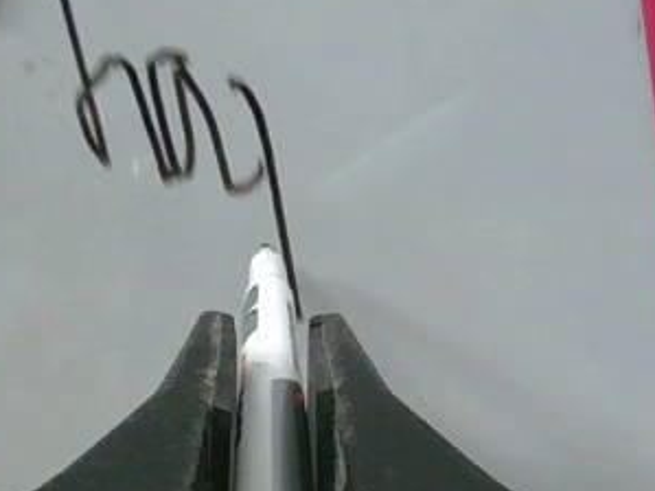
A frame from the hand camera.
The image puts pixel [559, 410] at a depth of 23 cm.
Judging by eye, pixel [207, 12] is 22 cm from the camera.
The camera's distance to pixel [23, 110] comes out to 25 cm.
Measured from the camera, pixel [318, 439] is 12 cm away.
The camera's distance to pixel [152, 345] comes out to 27 cm.
